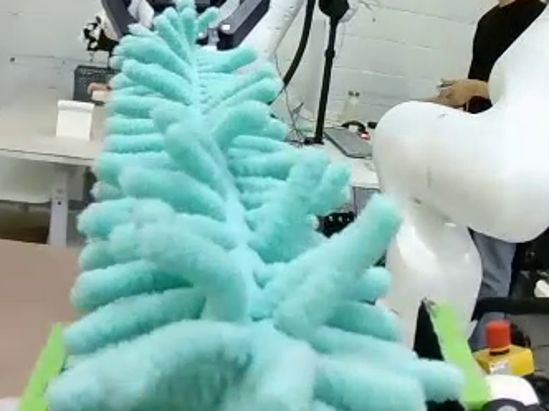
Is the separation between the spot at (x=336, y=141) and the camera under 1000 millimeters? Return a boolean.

False

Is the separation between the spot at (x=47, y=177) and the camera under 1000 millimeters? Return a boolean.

False

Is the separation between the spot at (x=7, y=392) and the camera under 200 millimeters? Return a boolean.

False

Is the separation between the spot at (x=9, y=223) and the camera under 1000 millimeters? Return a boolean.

False

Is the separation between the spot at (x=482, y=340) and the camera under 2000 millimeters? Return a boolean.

True

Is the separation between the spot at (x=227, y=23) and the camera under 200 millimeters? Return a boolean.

False

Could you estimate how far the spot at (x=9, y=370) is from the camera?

Depth: 471 millimeters.

